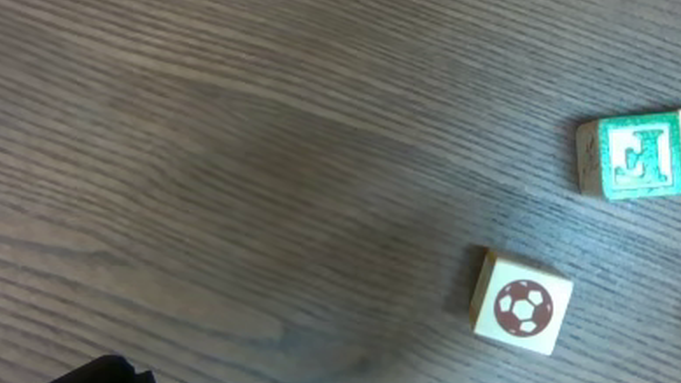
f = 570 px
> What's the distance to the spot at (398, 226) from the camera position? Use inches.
9.5 in
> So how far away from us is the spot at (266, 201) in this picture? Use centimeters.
24.8 cm
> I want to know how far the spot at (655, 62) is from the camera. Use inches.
8.8 in
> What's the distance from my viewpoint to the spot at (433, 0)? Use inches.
9.3 in
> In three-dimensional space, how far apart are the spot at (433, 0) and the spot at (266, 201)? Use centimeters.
11.0 cm
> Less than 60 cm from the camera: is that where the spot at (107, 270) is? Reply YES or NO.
YES
